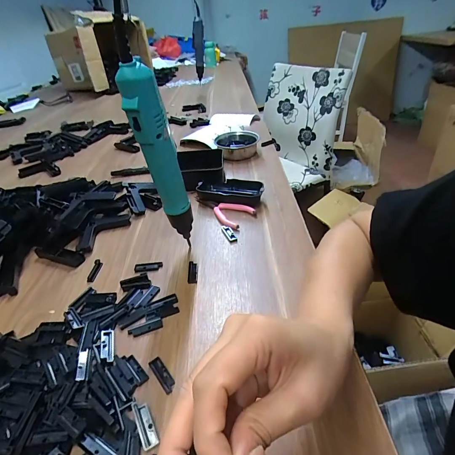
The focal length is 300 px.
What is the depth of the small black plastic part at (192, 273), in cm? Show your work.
Opposite edges: (193, 261), (192, 283)
Physical span ≈ 2.9 cm
Span in the image = √((193 - 192)² + (283 - 261)²) = 22 px
Distance = focal length · physical span / span in the image = 300 · 2.9 / 22 = 39.5 cm
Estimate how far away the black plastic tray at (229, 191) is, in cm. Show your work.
Opposite edges: (196, 187), (262, 194)
Physical span ≈ 11.4 cm
Span in the image = √((262 - 196)² + (194 - 187)²) = 66 px
Distance = focal length · physical span / span in the image = 300 · 11.4 / 66 = 51.8 cm
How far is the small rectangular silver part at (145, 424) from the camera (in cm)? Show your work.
Opposite edges: (135, 403), (148, 451)
Physical span ≈ 4.0 cm
Span in the image = √((148 - 135)² + (451 - 403)²) = 50 px
Distance = focal length · physical span / span in the image = 300 · 4.0 / 50 = 24.0 cm
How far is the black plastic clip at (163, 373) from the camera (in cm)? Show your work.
Opposite edges: (152, 359), (172, 391)
Physical span ≈ 3.5 cm
Span in the image = √((172 - 152)² + (391 - 359)²) = 38 px
Distance = focal length · physical span / span in the image = 300 · 3.5 / 38 = 27.6 cm
